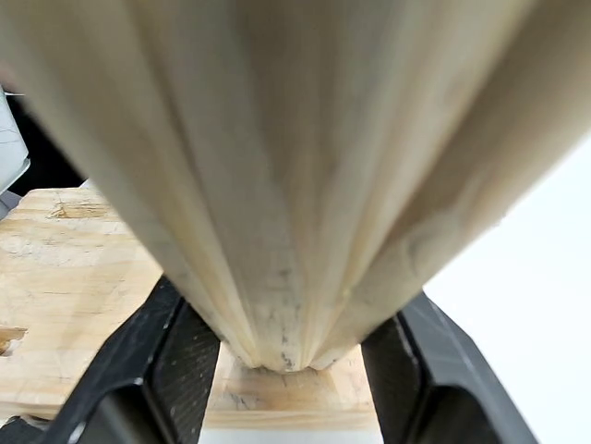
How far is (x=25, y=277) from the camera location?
137mm

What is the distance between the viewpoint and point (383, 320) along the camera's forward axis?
0.07 metres

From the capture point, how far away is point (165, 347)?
5.5cm

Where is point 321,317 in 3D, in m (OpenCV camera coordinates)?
(0.007, 0.017, 0.062)

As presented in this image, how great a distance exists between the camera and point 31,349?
113 millimetres

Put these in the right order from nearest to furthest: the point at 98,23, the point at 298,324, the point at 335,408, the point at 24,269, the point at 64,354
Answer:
the point at 98,23 → the point at 298,324 → the point at 335,408 → the point at 64,354 → the point at 24,269

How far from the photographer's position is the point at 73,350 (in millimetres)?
112

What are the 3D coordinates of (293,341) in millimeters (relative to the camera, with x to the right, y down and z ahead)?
(0, 25, 69)

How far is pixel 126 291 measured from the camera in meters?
0.12

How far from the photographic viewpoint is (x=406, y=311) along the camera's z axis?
0.202 ft

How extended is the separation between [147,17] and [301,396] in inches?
3.78

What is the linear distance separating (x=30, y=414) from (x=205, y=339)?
92mm

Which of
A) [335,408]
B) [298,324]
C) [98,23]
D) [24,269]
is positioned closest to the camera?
[98,23]

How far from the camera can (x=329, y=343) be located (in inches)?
2.87

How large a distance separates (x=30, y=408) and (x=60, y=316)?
36 millimetres

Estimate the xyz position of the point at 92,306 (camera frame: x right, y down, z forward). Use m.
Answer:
(-0.087, 0.029, 0.123)

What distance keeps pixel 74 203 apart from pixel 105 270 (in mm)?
61

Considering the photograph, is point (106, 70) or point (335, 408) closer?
point (106, 70)

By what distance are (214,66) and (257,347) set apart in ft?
0.21

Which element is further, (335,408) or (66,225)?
(66,225)

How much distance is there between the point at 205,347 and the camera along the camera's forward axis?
71 mm

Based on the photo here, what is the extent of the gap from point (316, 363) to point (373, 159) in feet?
0.22

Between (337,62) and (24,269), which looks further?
(24,269)
